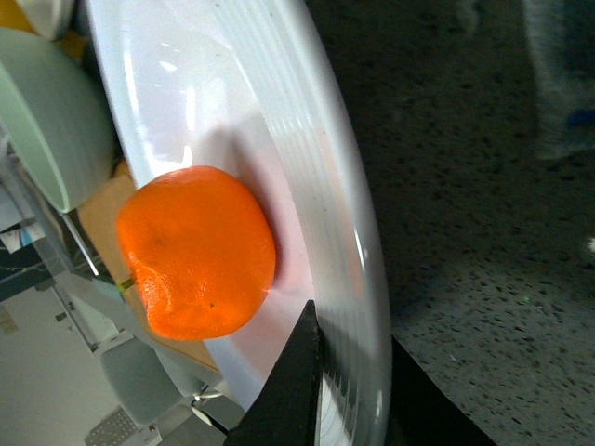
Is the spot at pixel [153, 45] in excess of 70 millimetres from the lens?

yes

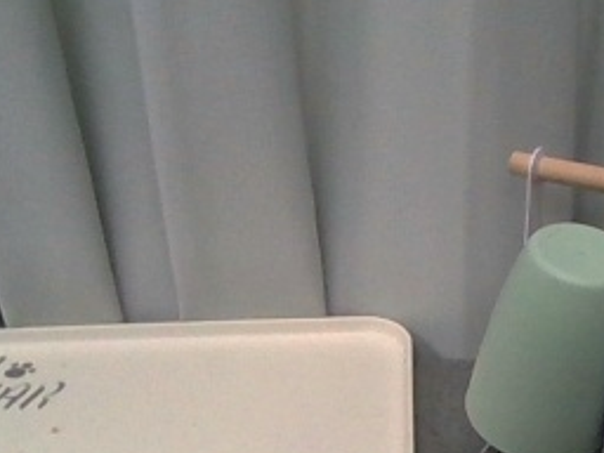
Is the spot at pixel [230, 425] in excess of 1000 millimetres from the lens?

no

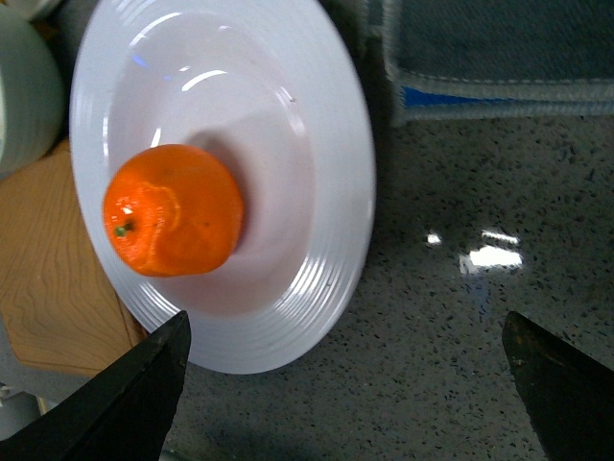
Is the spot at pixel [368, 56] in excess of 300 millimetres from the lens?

no

